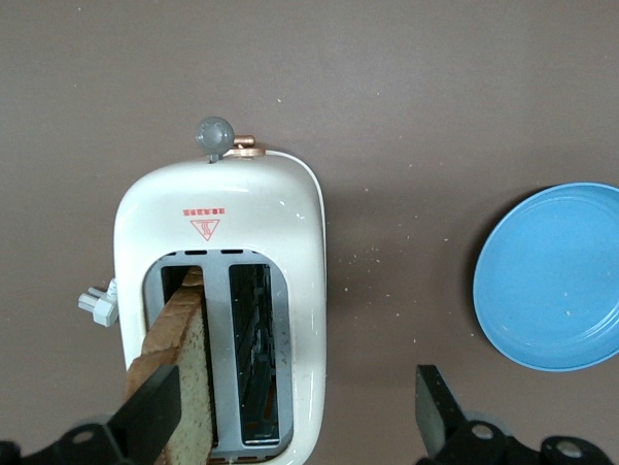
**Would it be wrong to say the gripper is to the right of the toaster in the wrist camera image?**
no

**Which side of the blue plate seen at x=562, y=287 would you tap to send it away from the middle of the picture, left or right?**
left

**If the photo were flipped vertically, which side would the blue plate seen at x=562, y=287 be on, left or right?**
right

